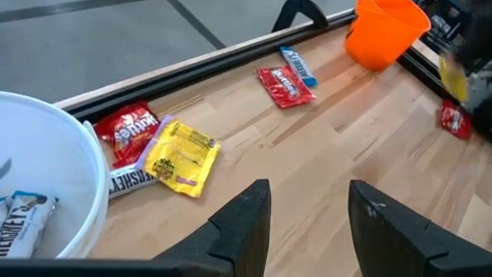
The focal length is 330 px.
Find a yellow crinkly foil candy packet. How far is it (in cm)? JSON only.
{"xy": [177, 158], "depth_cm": 36.0}
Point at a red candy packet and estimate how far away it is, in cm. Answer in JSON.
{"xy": [126, 128], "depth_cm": 35.3}
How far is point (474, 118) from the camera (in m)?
0.687
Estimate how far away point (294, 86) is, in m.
0.521
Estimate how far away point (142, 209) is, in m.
0.323
